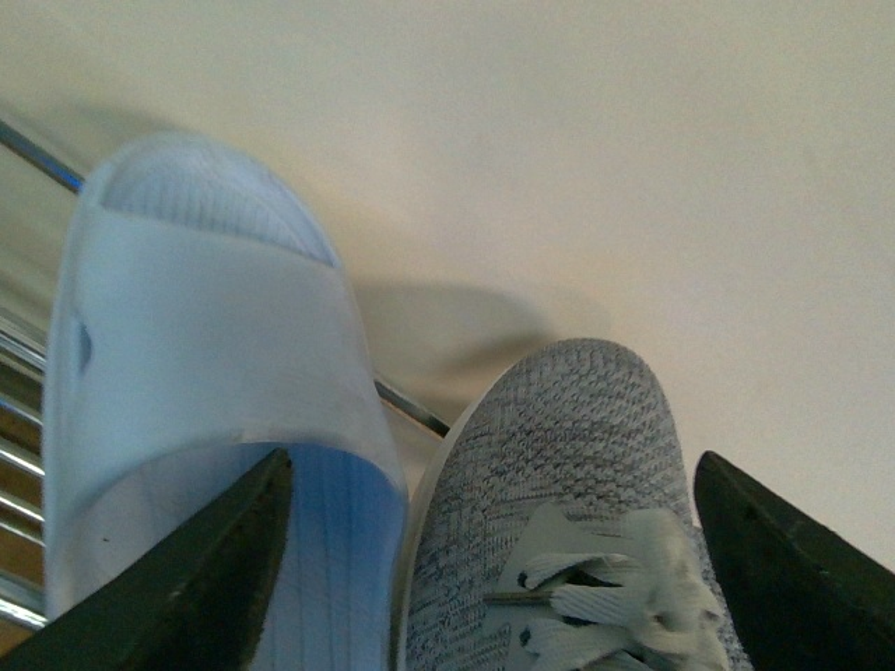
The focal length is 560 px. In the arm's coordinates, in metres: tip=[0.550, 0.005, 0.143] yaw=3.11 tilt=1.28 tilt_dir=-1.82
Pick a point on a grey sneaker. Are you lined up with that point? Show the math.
Grey sneaker: at (572, 474)
Going straight down, the gripper lands at: (336, 554)
Gap right in the image ≈ 0.054 m
Gap up in the image ≈ 0.026 m
Image right, in the arm's axes = (cos(yaw), sin(yaw)) = (cos(3.11), sin(3.11)) = (-1.000, 0.032)
Image up, in the arm's axes = (-sin(yaw), cos(yaw)) = (-0.032, -1.000)
Move = gap right * image right + gap up * image up = 0.054 * (-1.000, 0.032) + 0.026 * (-0.032, -1.000) = (-0.055, -0.024) m
Goal = tip + move = (0.550, 0.005) + (-0.055, -0.024) = (0.495, -0.019) m
Length of the move = sqrt((-0.055)^2 + (-0.024)^2) = 0.060 m
Lined up (within 0.02 m)? 0.060 >= 0.02, so no
